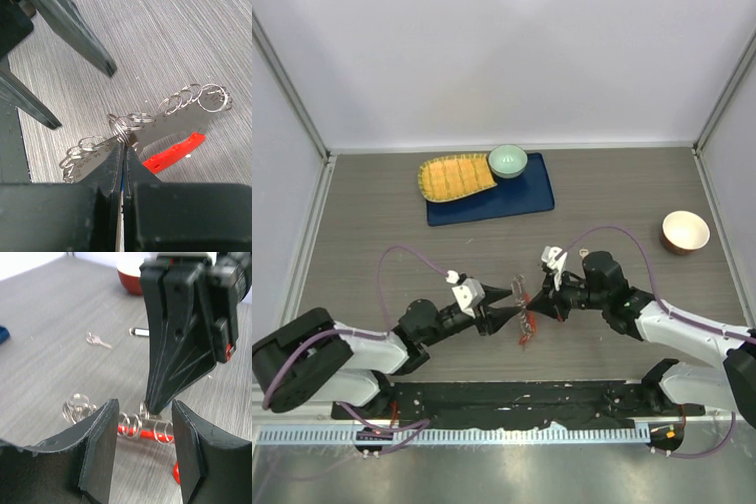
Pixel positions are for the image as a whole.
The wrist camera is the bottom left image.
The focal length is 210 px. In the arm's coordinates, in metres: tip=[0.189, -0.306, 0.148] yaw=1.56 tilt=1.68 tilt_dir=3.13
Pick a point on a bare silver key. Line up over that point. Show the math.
Bare silver key: at (98, 342)
Going straight down, the gripper lands at: (140, 474)
Gap right in the picture ≈ -0.088 m
Gap up in the picture ≈ 0.243 m
Picture right, in the arm's axes = (cos(yaw), sin(yaw)) = (cos(1.56), sin(1.56)) = (0.011, 1.000)
Picture up, in the arm's axes = (-sin(yaw), cos(yaw)) = (-1.000, 0.011)
Move = gap right × picture right + gap up × picture up = -0.088 × (0.011, 1.000) + 0.243 × (-1.000, 0.011) = (-0.244, -0.085) m
New position = tip + move = (0.189, -0.306) + (-0.244, -0.085) = (-0.055, -0.391) m
Length of the move = √((-0.244)² + (-0.085)²) = 0.258 m
Lined up to begin with (within 0.02 m)? 0.258 ≥ 0.02, so no
